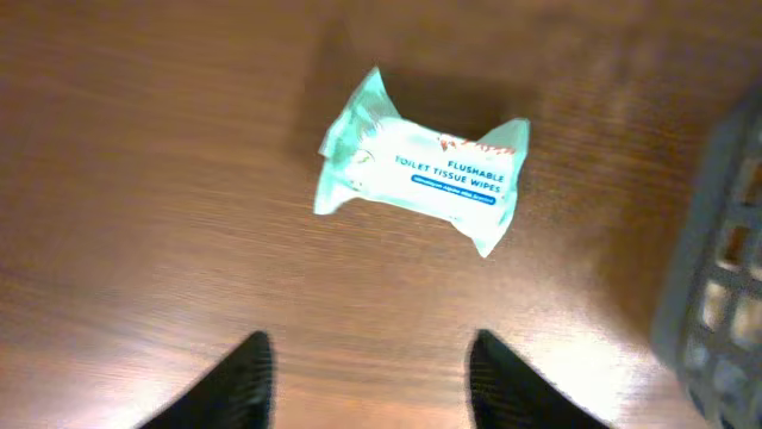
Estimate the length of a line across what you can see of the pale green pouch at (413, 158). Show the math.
Actual size ≈ 10.6 cm
Edges: (327, 136), (516, 184)
Apparent size = sqrt((516 - 327)^2 + (184 - 136)^2) = 195 px
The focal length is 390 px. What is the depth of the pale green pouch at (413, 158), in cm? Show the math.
Depth = focal length * actual size / apparent size = 390 * 10.6 / 195 = 21.2 cm
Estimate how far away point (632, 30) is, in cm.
23.7
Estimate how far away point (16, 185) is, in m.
0.238
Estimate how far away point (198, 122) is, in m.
0.236
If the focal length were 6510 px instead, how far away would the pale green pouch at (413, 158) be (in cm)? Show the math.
Depth = focal length * actual size / apparent size = 6510 * 10.6 / 195 = 353.9 cm
